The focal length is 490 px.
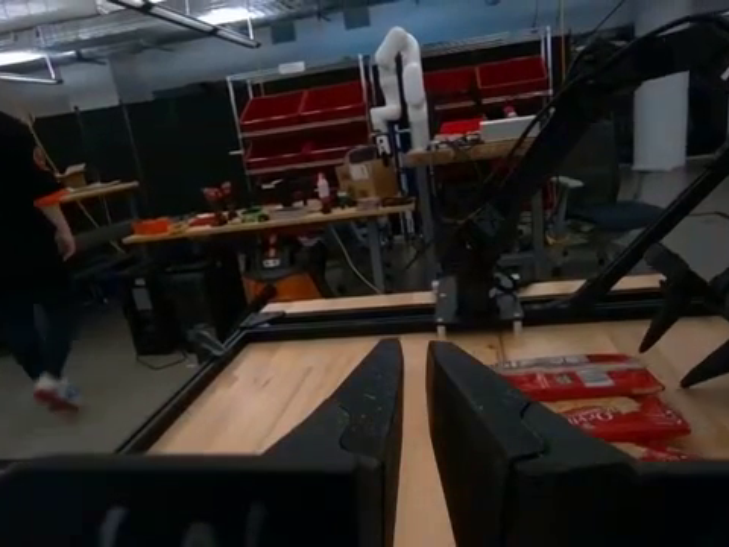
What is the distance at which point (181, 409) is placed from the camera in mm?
596

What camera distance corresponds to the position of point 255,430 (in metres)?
0.533

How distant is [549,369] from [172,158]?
4557 millimetres

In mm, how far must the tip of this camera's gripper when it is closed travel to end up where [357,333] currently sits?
653

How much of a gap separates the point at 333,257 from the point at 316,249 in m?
0.297

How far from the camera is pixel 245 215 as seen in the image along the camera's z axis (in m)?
3.404

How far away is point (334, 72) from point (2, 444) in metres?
3.779

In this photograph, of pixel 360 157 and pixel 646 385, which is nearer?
pixel 646 385

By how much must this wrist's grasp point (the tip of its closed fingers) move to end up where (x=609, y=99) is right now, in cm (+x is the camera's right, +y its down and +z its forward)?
(24.4, -20.2, 39.7)

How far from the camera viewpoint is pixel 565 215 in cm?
303.3

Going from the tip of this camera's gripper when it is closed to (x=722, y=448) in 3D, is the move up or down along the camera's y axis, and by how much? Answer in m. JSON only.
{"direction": "down", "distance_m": 0.128}

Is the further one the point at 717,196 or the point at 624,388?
the point at 717,196

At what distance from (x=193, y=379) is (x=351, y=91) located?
3826mm

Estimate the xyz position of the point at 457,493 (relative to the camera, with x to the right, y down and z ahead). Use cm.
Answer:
(1.5, 3.6, 8.0)

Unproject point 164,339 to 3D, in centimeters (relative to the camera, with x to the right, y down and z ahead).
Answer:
(-123.4, 40.9, 306.3)

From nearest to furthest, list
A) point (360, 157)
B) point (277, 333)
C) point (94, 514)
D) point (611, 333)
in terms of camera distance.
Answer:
point (94, 514), point (611, 333), point (277, 333), point (360, 157)

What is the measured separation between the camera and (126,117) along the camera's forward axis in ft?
14.701

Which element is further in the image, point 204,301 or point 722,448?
point 204,301

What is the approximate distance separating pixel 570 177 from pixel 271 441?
9.730 ft

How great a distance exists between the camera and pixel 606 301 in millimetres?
691

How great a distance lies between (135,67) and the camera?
4649 millimetres

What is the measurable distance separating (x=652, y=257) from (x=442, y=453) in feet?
1.573

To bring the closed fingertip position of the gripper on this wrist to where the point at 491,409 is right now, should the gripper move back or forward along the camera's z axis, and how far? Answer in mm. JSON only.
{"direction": "back", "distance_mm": 39}

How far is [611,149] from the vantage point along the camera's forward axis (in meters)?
3.029

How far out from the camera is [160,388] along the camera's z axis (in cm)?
264.0

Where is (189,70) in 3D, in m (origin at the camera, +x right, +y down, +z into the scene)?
(-1.645, -1.905, 4.654)

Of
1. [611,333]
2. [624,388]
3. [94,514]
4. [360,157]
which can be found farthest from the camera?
[360,157]
